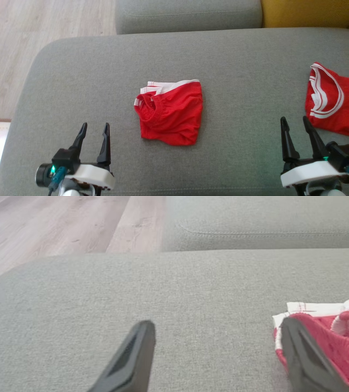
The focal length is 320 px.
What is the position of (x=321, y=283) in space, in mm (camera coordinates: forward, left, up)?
(360, -171, 12)

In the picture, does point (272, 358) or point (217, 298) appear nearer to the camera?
point (272, 358)

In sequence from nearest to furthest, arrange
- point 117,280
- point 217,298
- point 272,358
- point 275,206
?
point 272,358 < point 217,298 < point 117,280 < point 275,206

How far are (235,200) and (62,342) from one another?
21.21 inches

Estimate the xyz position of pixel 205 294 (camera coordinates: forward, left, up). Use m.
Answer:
(0.358, -0.035, 0.000)

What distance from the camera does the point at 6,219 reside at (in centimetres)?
172.4

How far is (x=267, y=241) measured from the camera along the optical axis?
2.072 ft

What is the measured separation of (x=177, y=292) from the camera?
365 millimetres

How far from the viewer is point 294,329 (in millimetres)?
92

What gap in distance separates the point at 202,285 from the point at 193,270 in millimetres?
47

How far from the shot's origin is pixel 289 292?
1.139 ft

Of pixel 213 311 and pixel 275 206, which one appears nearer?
pixel 213 311

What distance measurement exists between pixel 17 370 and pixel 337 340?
0.252m

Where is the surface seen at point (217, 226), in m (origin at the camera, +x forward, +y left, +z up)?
(0.648, -0.087, 0.136)

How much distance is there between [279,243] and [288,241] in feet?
0.059

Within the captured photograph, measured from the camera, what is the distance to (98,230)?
5.191ft

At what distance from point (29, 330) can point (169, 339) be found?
5.48 inches

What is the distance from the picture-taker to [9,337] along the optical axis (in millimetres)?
324

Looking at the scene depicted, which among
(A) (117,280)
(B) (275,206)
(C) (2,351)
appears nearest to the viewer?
(C) (2,351)

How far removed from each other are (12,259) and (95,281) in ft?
3.471

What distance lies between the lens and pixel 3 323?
0.346m

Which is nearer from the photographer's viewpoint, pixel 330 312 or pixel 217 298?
pixel 330 312

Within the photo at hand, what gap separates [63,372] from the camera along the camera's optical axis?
0.897ft
